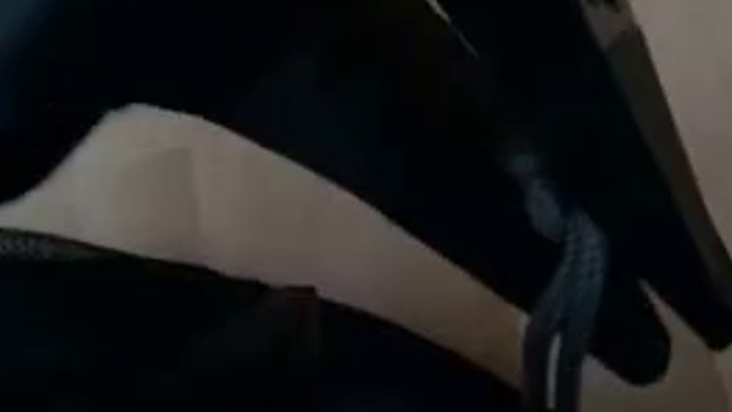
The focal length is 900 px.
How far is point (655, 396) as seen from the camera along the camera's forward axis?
7.72 inches

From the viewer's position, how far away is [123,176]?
276mm

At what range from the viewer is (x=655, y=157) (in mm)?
96

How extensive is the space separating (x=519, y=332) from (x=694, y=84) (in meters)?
0.07

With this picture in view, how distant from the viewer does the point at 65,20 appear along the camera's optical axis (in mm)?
99

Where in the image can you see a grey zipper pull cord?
(566, 313)

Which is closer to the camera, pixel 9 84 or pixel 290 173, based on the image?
pixel 9 84

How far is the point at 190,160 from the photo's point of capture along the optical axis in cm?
26.6

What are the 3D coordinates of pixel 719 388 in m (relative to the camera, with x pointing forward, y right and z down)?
(0.190, 0.077, 0.040)

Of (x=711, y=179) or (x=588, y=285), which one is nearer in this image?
(x=588, y=285)

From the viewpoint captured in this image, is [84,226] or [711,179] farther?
[84,226]

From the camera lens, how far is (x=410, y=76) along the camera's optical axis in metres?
0.10

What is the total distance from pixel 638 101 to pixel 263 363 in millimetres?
48

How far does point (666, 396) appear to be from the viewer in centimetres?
19.5

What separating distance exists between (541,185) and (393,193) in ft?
0.06

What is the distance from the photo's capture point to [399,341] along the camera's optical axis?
0.724 feet

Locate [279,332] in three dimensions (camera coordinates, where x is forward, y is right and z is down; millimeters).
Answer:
(92, -8, 13)

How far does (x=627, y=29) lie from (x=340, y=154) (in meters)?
0.04
